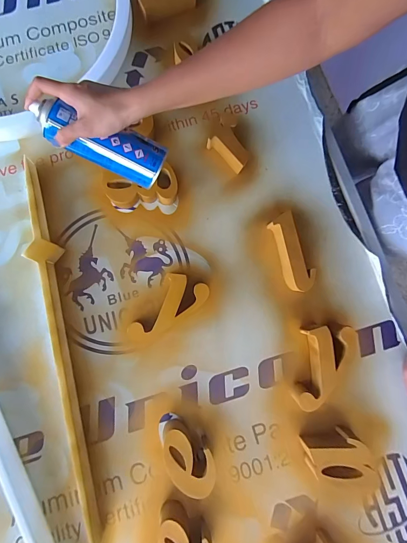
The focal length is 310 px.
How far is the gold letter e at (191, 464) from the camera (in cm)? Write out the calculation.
Opposite edges: (175, 417), (196, 500)
Physical span: about 12.4 cm
Apparent span = sqrt((196 - 175)^2 + (500 - 417)^2) = 86 px
Depth = focal length * physical span / apparent span = 310 * 12.4 / 86 = 44.7 cm
